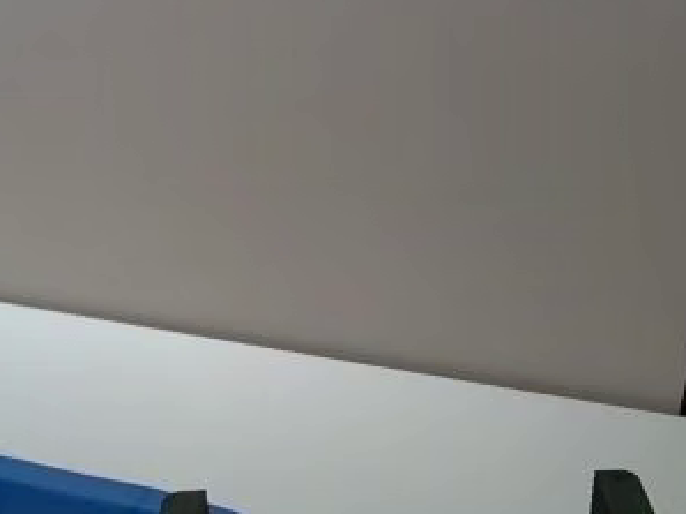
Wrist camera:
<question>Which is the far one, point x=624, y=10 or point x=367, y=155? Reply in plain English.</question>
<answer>Point x=367, y=155.</answer>
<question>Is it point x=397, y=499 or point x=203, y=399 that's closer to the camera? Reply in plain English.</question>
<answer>Should be point x=397, y=499.</answer>
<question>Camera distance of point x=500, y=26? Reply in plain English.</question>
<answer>It's 518 millimeters away.</answer>
